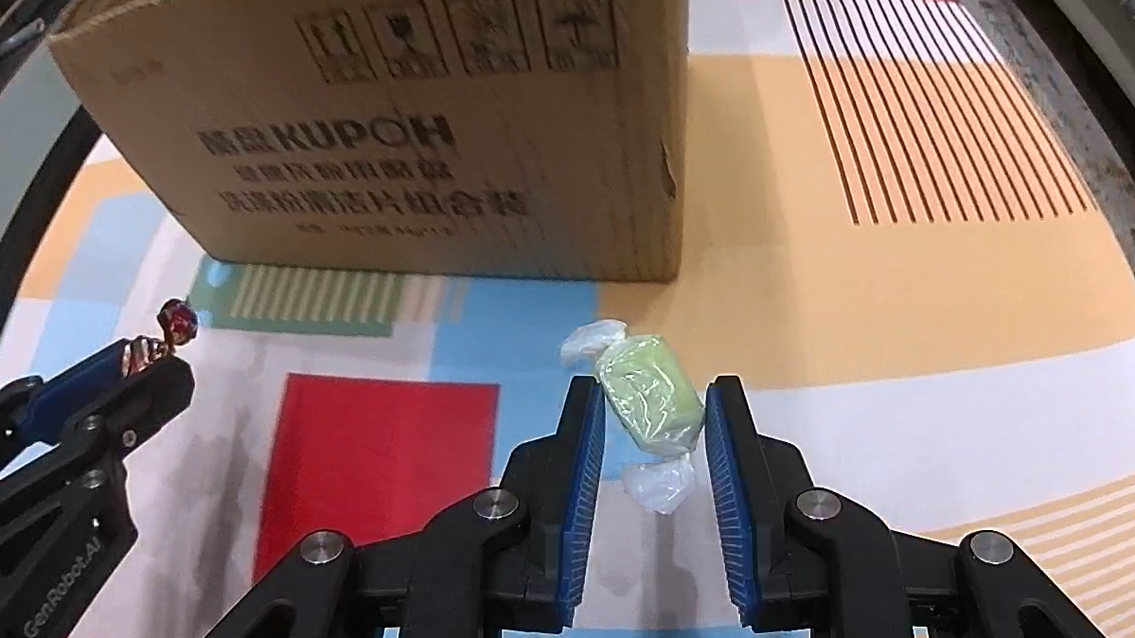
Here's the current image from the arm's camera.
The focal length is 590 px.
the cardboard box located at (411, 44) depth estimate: 13.4 centimeters
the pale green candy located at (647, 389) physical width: 1.6 centimeters
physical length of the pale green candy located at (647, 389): 2.8 centimeters
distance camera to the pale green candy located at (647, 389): 11.9 centimeters
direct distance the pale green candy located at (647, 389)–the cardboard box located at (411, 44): 10.2 centimeters
